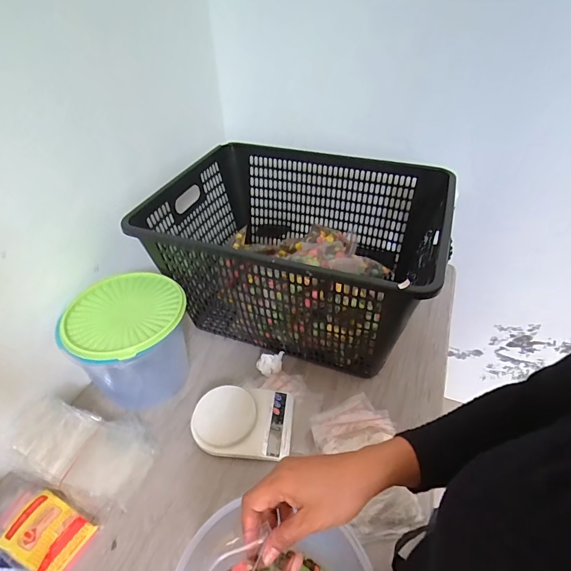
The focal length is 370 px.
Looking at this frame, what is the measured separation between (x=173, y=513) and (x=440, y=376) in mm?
564

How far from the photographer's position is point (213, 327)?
33.85 inches

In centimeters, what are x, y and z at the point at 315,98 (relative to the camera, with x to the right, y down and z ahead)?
(7.2, -44.9, 89.5)

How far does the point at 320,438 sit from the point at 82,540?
15.44 inches

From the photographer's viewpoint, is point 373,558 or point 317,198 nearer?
point 373,558

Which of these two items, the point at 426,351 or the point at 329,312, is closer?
the point at 329,312

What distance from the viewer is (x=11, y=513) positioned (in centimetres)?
58.4

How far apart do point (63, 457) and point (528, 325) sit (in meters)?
1.20

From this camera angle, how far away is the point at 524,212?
2.725ft

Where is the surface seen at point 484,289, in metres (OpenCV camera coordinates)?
(0.566, 0.010, 1.064)

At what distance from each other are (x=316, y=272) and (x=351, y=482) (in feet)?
0.95

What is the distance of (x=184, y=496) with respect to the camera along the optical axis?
2.024 ft

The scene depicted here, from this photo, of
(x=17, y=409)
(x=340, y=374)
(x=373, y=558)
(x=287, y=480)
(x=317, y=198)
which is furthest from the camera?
(x=317, y=198)

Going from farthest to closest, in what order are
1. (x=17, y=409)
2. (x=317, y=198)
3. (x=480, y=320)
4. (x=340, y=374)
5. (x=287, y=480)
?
1. (x=480, y=320)
2. (x=317, y=198)
3. (x=340, y=374)
4. (x=17, y=409)
5. (x=287, y=480)

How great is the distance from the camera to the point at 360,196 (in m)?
0.90

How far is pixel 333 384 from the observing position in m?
0.77

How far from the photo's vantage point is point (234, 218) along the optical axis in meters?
1.00

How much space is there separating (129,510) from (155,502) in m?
0.04

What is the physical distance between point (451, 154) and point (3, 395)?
89.9cm

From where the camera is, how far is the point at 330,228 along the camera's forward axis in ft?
3.15

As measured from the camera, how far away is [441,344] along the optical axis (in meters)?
0.82

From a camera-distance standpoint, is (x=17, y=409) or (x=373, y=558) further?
(x=17, y=409)

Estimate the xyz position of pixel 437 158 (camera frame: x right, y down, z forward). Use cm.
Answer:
(31.6, -26.5, 77.9)
